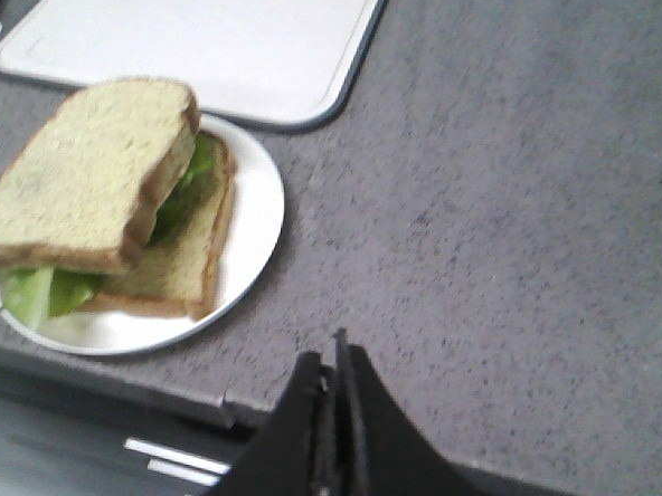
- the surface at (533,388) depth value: 0.30 m
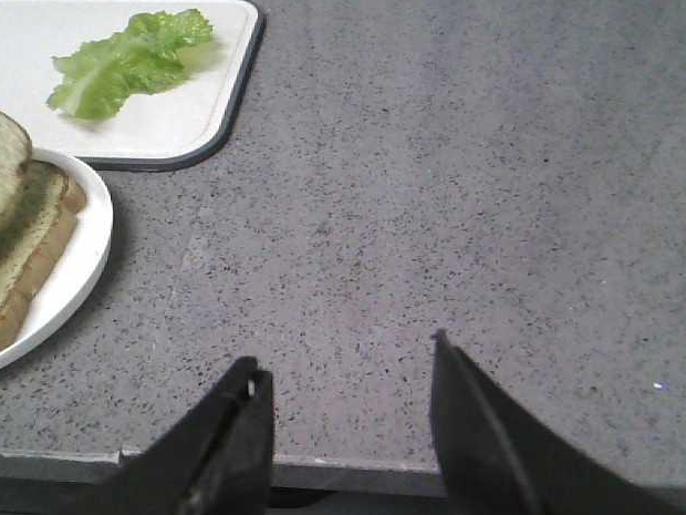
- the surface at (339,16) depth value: 0.52 m
